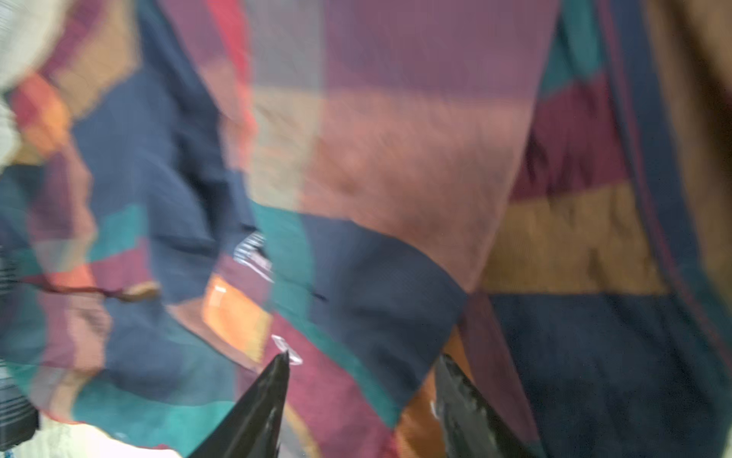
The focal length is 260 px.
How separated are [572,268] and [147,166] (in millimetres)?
195

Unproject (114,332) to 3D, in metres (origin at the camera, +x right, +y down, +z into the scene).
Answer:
(-0.230, 0.092, 0.239)

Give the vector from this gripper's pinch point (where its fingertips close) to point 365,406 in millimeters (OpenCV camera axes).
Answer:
(3, 23, 18)

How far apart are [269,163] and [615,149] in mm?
129

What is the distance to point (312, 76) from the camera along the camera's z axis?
102mm

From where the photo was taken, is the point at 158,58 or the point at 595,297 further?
the point at 158,58

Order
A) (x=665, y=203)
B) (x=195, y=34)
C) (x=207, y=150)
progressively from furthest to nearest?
(x=207, y=150)
(x=195, y=34)
(x=665, y=203)

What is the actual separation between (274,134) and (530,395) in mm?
143

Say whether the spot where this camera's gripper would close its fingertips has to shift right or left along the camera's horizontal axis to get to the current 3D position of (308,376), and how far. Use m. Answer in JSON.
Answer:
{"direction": "left", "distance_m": 0.025}

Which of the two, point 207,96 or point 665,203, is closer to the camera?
point 665,203

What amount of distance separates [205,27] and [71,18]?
0.763 feet

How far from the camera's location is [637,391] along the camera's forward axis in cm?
8.5

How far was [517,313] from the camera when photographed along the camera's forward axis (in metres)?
0.100

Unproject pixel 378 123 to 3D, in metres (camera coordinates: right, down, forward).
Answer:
(0.006, -0.035, 0.094)

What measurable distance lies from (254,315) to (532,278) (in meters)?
0.138

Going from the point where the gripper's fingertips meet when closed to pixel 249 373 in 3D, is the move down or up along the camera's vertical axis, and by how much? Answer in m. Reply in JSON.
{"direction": "down", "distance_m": 0.032}

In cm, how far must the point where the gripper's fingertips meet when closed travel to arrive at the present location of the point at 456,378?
3.4

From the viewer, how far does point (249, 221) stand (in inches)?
5.70

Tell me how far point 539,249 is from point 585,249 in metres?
0.014

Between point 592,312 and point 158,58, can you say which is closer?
point 592,312

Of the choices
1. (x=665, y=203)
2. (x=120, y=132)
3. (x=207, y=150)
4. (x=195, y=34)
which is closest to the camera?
(x=665, y=203)

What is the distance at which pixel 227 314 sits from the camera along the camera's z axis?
15.2 cm

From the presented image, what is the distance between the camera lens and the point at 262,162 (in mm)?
119

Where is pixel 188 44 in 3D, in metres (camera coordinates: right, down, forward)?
(-0.077, -0.075, 0.114)

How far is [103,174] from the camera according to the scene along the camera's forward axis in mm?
249

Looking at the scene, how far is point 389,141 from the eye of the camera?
9.3 cm

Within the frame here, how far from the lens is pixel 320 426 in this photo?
0.118 metres
